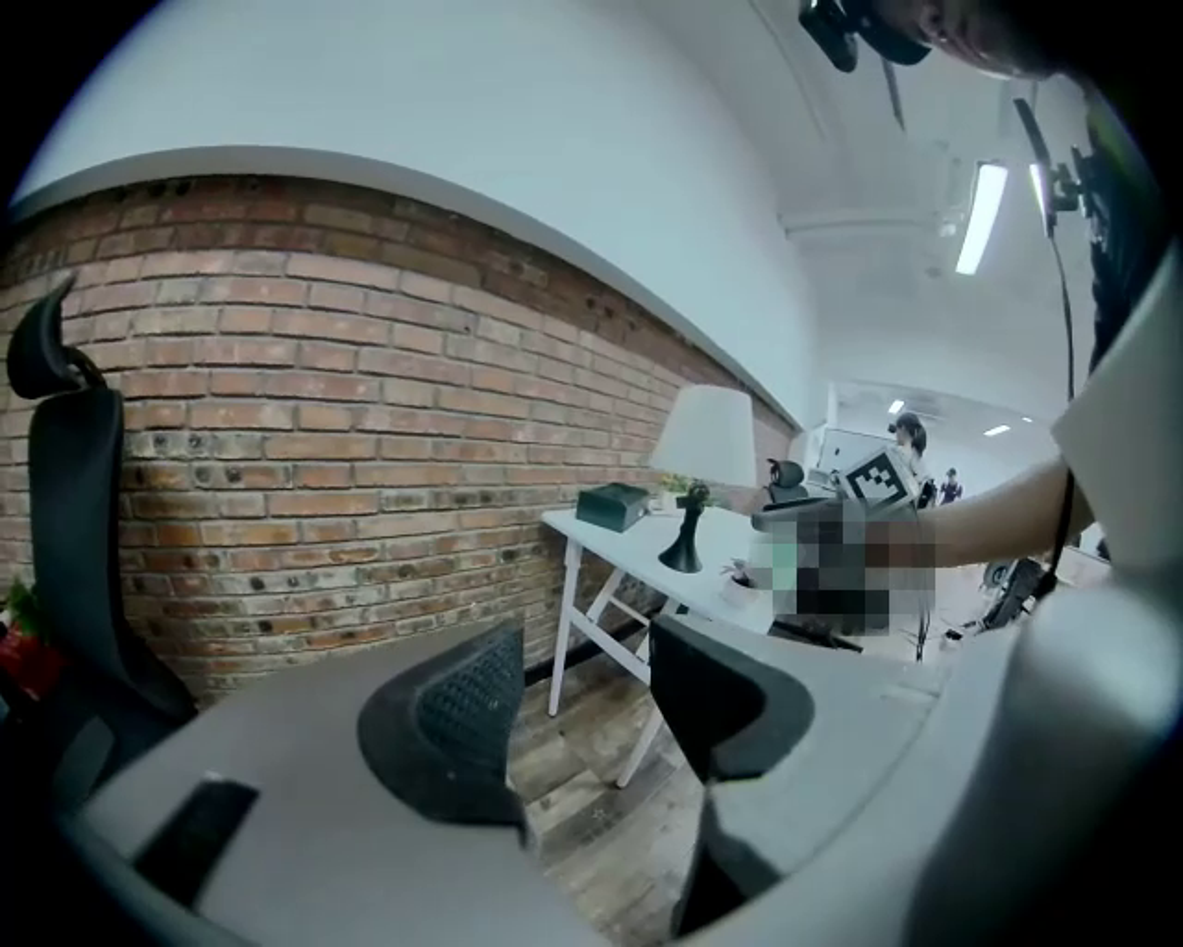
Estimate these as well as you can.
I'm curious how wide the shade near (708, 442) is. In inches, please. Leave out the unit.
6.5
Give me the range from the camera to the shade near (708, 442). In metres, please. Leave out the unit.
0.470
